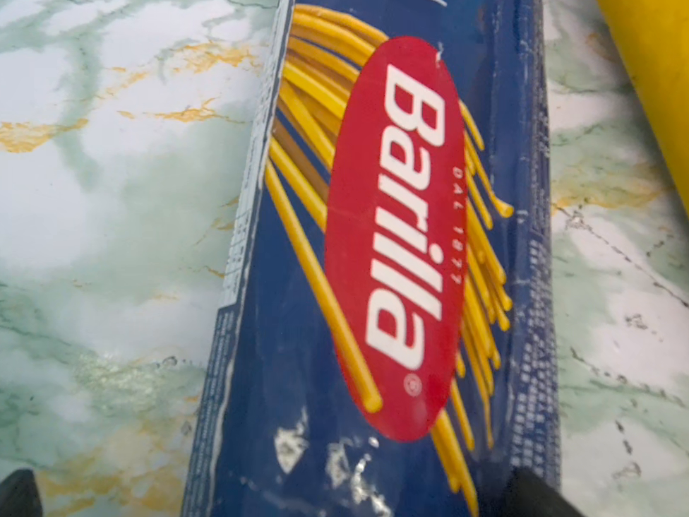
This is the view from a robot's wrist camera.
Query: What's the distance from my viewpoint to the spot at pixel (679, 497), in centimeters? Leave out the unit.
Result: 12.8
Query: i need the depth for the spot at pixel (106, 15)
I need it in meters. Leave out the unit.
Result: 0.152
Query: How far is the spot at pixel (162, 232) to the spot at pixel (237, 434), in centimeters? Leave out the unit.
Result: 7.0
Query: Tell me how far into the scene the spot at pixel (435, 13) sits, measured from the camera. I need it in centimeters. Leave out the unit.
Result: 12.0
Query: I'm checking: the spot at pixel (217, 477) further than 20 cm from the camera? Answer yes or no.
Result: no
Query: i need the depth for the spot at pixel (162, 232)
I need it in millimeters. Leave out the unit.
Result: 131
